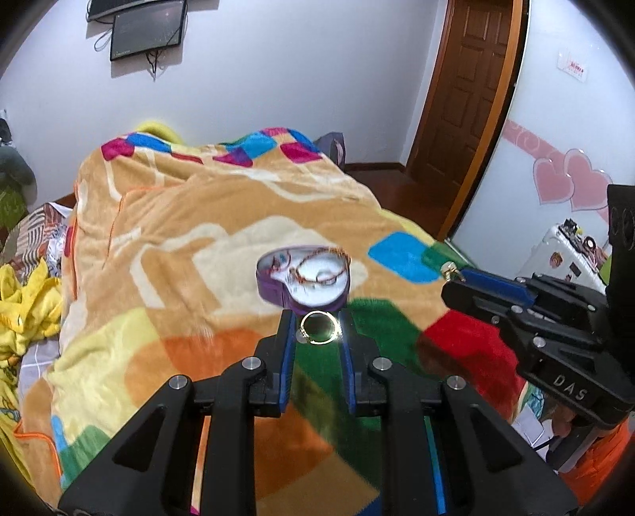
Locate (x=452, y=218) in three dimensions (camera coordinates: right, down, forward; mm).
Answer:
(716, -202, 1152)

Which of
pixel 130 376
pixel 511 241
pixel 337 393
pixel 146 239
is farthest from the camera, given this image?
pixel 511 241

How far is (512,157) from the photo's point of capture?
78.5 cm

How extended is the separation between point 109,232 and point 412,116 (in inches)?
90.01

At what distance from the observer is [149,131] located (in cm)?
96.4

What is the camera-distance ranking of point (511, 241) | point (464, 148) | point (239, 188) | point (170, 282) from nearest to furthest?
point (170, 282)
point (239, 188)
point (511, 241)
point (464, 148)

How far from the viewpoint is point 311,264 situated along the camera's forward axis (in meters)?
0.270

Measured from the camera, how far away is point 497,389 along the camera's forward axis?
18.0 cm

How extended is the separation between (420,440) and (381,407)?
0.021 meters

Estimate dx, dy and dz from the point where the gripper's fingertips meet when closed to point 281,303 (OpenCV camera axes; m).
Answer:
(-0.037, 0.013, 0.109)

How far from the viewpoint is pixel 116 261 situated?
25.9 centimetres

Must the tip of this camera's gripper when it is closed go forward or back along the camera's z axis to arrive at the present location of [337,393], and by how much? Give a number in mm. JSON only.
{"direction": "forward", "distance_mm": 48}

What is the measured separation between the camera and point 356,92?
144.6cm

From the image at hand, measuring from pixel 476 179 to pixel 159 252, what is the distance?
1.266 meters

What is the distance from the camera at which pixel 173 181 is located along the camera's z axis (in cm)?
45.5

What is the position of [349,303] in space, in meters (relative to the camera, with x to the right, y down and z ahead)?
(0.033, 0.049, 0.250)

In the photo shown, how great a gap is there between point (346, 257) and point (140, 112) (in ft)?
4.602

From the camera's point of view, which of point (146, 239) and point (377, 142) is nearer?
point (146, 239)

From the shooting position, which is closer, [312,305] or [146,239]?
[312,305]

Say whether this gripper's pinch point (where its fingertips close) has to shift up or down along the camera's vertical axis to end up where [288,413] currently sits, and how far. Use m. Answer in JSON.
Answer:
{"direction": "down", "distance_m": 0.081}

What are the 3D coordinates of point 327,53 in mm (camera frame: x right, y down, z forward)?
(57, -1275, 1146)

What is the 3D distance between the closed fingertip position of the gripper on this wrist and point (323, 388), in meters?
0.091

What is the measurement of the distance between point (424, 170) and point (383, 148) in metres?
0.412

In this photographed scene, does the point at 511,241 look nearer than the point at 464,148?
Yes

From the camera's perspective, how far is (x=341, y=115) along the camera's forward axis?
153.9cm

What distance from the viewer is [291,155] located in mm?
705

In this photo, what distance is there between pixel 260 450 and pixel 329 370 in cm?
9.3
